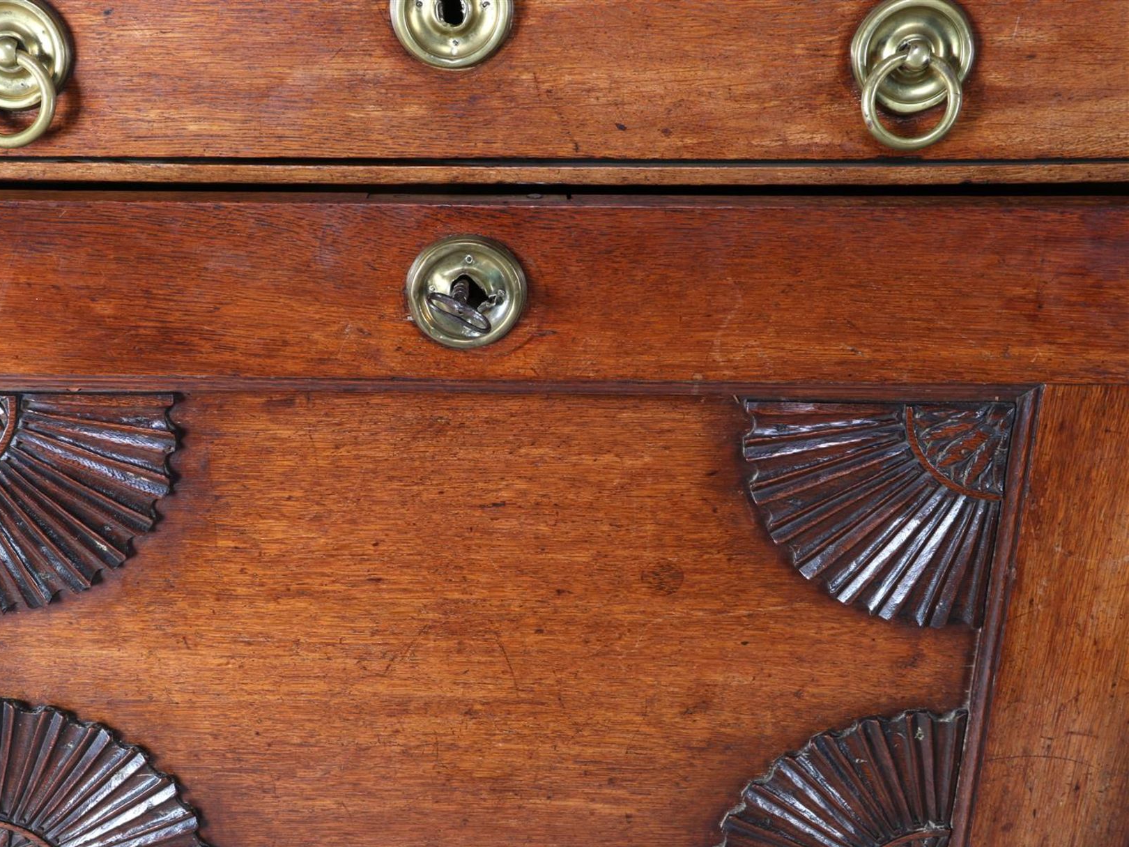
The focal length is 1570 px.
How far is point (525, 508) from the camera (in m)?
0.643
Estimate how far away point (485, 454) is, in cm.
63.6
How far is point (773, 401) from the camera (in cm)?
62.5
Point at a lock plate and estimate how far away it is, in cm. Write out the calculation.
Pixel: (475, 286)
Endpoints: (405, 293), (527, 288)
Apparent span = √((527 - 405)² + (293 - 288)²) = 122 px
True span ≈ 4.7 cm
Depth = focal length · true span / apparent span = 1570 · 4.7 / 122 = 60.5 cm
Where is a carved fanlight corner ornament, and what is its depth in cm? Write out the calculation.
Pixel: (884, 499)
Endpoints: (745, 440), (994, 545)
Apparent span = √((994 - 745)² + (545 - 440)²) = 270 px
True span ≈ 11.0 cm
Depth = focal length · true span / apparent span = 1570 · 11.0 / 270 = 64.0 cm
